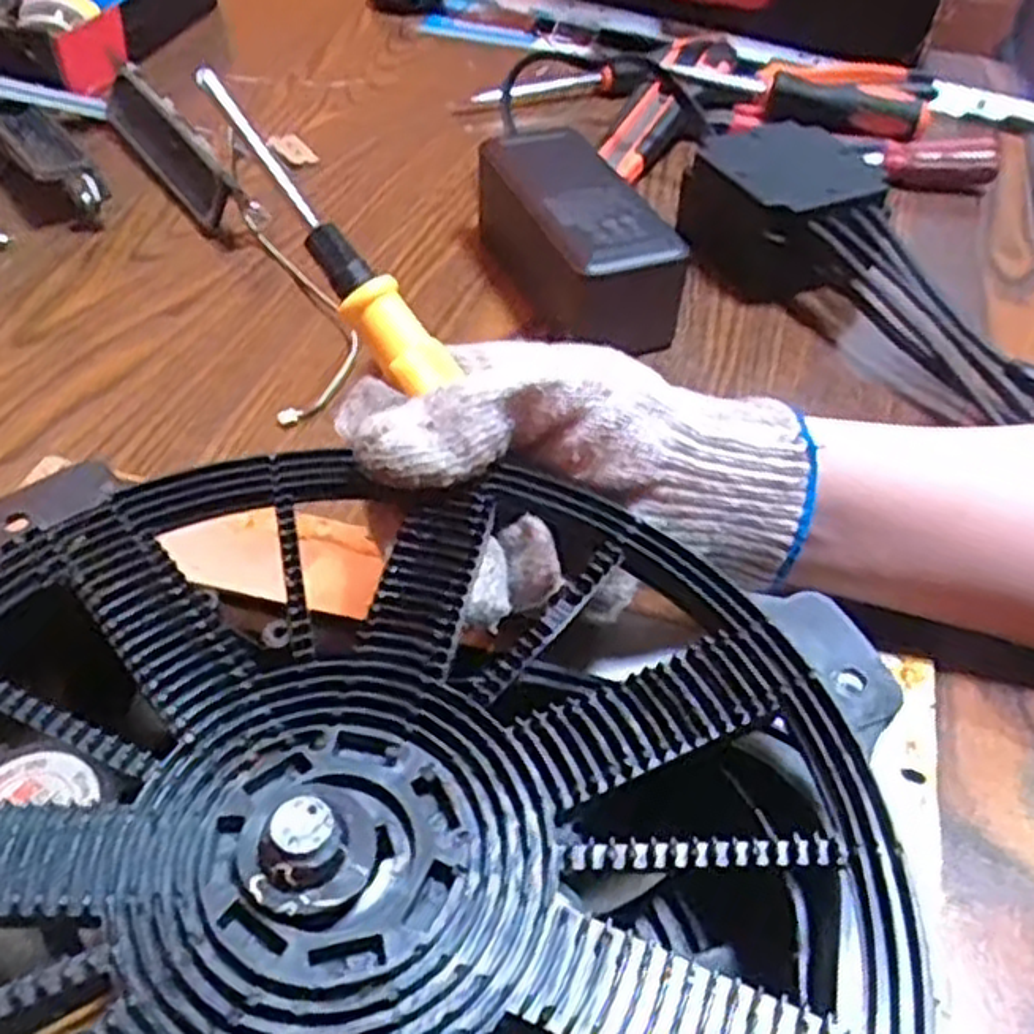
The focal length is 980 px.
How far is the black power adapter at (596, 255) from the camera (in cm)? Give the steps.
Edge pixels: (480, 145), (671, 341)
Physical span: about 12.8 cm
Span in the image = sqrt((671 - 480)^2 + (341 - 145)^2) = 274 px
Distance = focal length * physical span / span in the image = 980 * 12.8 / 274 = 45.8 cm
